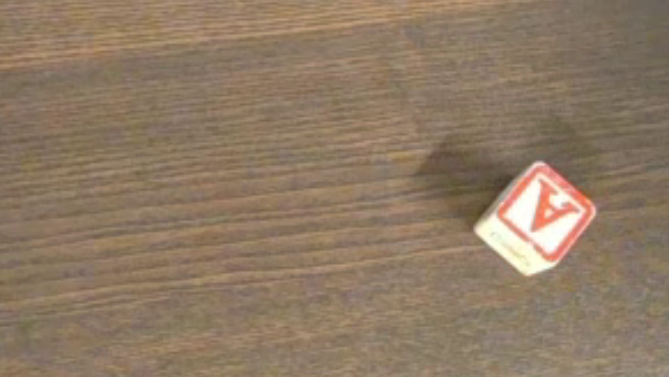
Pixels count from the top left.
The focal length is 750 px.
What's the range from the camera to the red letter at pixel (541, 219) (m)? 0.278 m
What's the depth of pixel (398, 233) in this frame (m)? 0.305 m
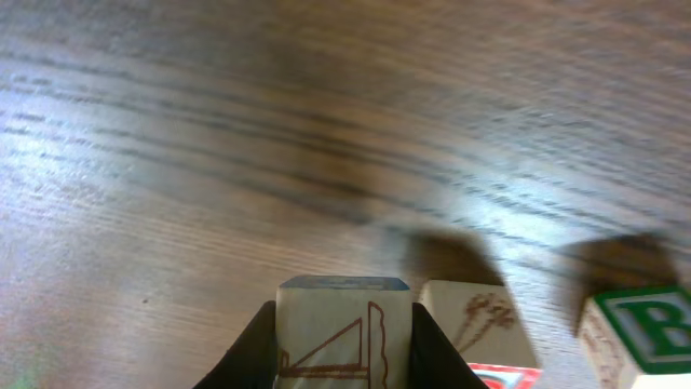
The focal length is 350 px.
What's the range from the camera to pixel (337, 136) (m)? 0.093 m
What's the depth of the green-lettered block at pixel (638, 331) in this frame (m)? 0.109 m
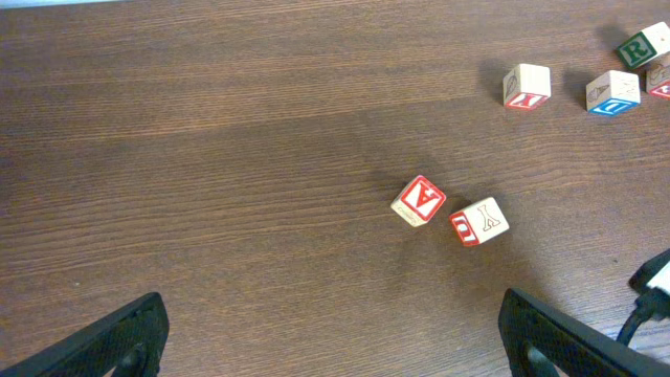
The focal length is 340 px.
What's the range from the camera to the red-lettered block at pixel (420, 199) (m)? 0.280 m
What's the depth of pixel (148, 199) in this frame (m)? 0.291 m
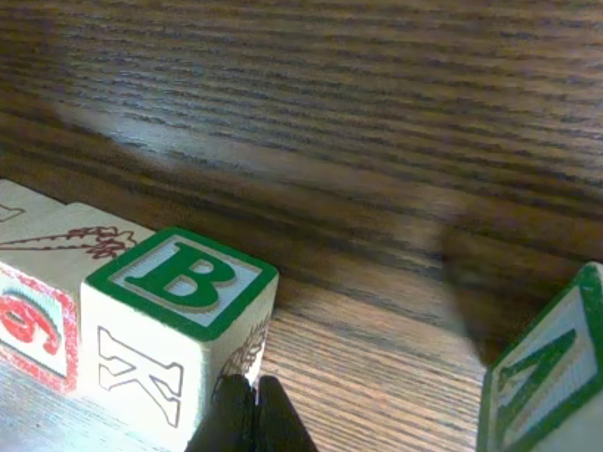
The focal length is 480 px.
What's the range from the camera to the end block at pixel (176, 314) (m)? 0.084 m
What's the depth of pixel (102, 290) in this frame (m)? 0.086 m
